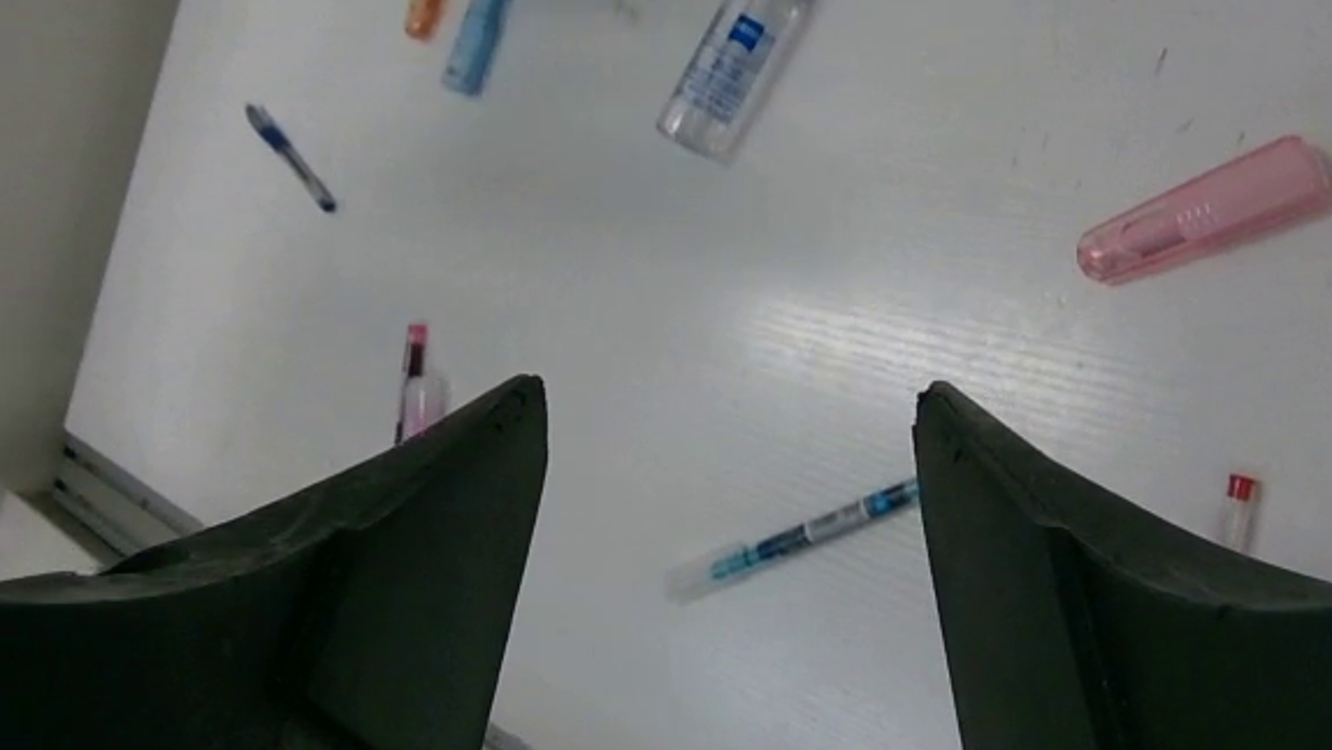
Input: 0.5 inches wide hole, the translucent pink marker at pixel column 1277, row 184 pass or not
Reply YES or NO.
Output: NO
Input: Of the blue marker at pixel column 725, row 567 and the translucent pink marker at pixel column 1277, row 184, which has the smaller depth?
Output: translucent pink marker
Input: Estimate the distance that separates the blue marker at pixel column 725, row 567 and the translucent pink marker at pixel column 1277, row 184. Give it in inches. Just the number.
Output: 10.6
